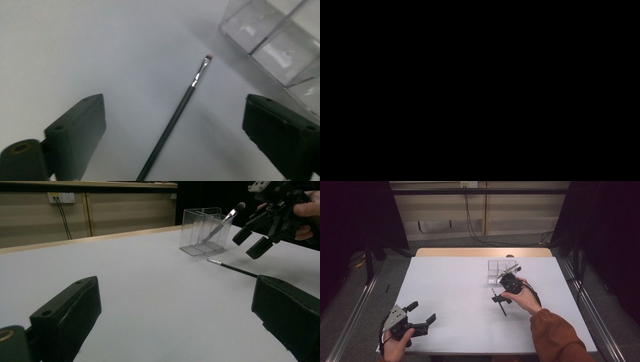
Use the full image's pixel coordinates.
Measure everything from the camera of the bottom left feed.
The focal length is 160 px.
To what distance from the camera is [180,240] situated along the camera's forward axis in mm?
421

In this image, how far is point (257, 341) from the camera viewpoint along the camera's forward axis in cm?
20.1

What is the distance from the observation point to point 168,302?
0.820 ft

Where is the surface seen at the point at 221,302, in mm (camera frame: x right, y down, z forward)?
(99, 50, 260)

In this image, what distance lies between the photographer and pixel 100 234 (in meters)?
1.555

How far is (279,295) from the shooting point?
2.97 inches

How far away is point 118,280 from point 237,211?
329 millimetres

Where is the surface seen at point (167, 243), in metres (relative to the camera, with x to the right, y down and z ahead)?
(0.022, -0.079, 0.459)

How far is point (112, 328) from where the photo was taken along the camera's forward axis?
0.202m

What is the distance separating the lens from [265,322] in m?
0.085

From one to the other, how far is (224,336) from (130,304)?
0.437 ft

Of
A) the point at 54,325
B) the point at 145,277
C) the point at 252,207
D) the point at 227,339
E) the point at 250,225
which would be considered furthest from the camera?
the point at 252,207

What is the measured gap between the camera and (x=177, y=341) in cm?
19.4

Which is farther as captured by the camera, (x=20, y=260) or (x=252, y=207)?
(x=252, y=207)

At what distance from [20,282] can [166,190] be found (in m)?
1.253

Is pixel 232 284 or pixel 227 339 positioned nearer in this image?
pixel 227 339

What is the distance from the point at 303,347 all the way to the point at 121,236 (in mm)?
530
